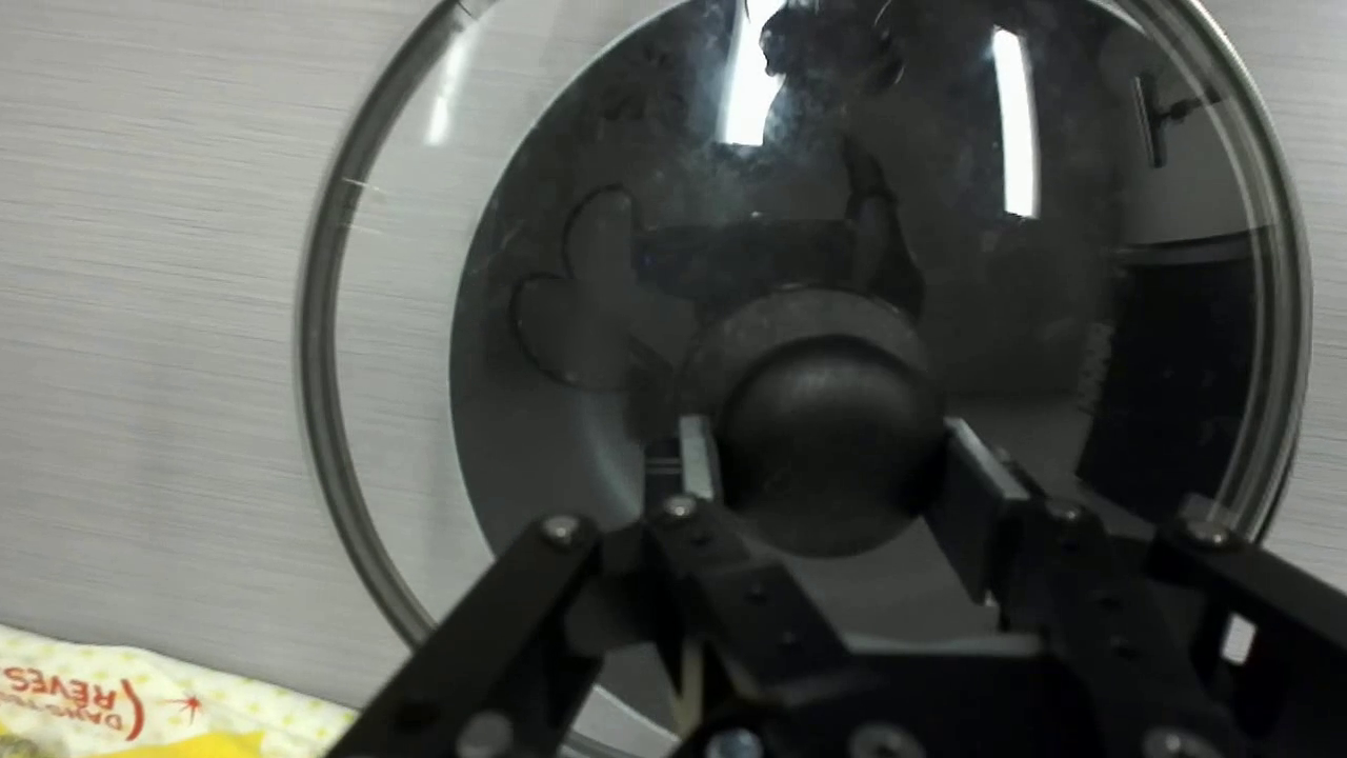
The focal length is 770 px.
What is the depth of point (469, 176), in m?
0.34
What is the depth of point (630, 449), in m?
0.20
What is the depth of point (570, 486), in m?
0.21
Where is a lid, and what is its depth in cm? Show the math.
Pixel: (984, 170)
Endpoints: (300, 337), (1295, 213)
Span in pixels = sqrt((1295 - 300)**2 + (337 - 213)**2) = 1003 px
Physical span ~ 25.3 cm
Distance = focal length * physical span / span in pixels = 770 * 25.3 / 1003 = 19.4 cm
